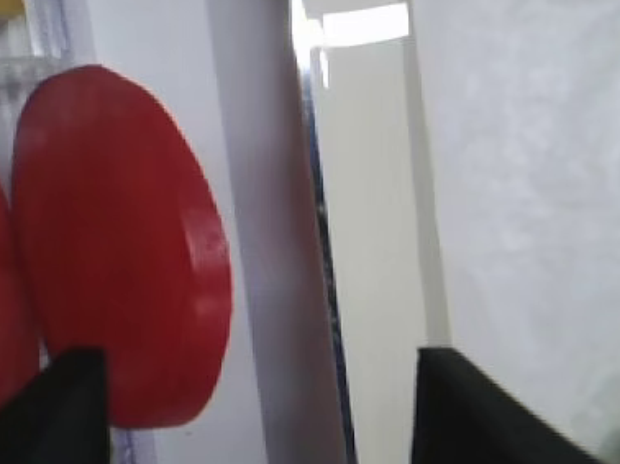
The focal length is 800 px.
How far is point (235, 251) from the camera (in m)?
0.226
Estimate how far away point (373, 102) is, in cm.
22.0
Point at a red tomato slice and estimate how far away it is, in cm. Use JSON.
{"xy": [117, 223], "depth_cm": 16.4}
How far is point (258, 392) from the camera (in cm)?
23.0
